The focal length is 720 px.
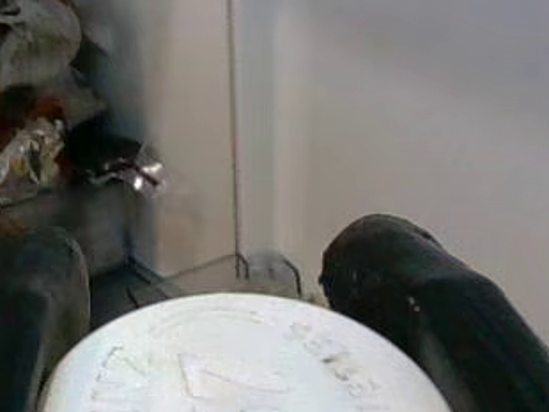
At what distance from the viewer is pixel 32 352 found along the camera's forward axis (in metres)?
0.07

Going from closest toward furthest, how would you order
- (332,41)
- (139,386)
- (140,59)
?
(139,386) → (332,41) → (140,59)

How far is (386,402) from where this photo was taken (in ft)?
0.22

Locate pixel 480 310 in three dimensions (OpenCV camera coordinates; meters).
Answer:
(0.020, 0.011, 0.075)

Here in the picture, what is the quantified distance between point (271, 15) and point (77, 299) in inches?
15.20

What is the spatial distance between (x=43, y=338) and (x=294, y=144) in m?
0.39

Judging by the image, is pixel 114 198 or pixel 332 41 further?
pixel 114 198

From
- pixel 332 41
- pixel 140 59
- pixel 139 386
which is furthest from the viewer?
pixel 140 59

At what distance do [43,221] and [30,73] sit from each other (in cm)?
13.4

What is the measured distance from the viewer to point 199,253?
617mm

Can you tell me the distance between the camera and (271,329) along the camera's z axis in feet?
0.24

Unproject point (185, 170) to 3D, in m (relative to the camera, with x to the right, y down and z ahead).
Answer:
(-0.077, -0.030, 0.594)

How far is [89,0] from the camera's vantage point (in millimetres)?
626

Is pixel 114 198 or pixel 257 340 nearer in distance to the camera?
pixel 257 340

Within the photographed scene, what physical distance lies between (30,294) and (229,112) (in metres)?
0.46

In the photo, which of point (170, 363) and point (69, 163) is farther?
point (69, 163)

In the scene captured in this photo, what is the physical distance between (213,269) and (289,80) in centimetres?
15.8

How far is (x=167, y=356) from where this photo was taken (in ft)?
0.23

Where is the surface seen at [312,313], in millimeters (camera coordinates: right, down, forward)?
(4, 12, 77)

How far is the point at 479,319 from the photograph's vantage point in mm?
74

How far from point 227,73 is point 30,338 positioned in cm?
45.9

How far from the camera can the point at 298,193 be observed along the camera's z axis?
0.47m

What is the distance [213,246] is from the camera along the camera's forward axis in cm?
59.8
